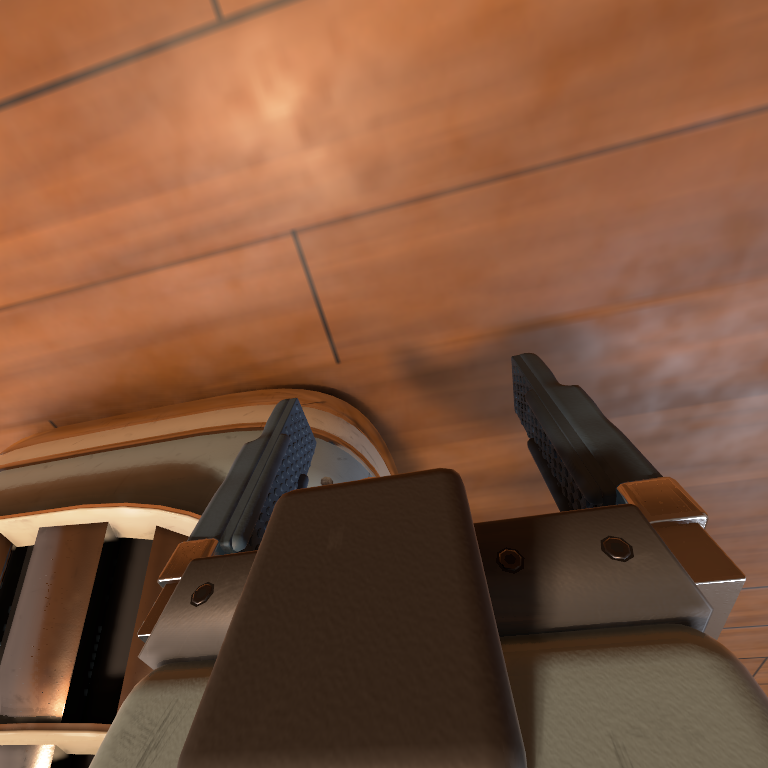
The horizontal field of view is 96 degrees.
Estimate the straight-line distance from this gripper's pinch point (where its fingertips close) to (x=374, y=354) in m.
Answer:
0.170

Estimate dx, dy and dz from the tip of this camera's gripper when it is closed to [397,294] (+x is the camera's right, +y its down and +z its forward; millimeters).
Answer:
(1, -85, 134)

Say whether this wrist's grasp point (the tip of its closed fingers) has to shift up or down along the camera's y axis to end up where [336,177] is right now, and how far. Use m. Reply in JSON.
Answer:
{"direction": "up", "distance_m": 0.158}

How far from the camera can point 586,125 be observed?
22.9 cm

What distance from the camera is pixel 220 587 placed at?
0.230 feet

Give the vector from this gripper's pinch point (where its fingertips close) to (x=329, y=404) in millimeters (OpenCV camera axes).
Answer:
(-59, 10, 152)

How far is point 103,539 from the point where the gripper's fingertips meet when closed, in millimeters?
185

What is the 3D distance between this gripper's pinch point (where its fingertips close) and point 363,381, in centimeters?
18.3

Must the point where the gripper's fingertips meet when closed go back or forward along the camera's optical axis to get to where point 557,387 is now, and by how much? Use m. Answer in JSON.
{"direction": "back", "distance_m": 0.041}

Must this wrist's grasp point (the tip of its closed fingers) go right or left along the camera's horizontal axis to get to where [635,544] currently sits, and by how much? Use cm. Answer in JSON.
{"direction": "right", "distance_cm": 3.3}

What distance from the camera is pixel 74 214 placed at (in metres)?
0.268

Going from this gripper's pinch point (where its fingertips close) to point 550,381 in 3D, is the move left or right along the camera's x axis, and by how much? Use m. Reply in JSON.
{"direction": "right", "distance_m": 0.049}

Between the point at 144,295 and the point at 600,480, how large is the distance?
35.4 centimetres

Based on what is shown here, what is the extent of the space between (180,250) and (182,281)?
26 millimetres

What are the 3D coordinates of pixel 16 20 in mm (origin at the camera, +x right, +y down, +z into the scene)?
(-226, -224, 212)

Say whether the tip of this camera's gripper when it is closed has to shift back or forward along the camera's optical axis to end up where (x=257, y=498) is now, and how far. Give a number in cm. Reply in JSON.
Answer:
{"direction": "back", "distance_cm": 5.1}

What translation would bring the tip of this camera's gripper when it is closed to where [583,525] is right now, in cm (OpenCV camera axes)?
(2.7, 1.7, -9.4)

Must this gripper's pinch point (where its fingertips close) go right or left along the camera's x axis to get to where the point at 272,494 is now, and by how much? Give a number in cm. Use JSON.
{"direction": "left", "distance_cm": 4.8}

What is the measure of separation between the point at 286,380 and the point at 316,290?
0.098 meters

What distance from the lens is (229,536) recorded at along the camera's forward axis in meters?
0.095
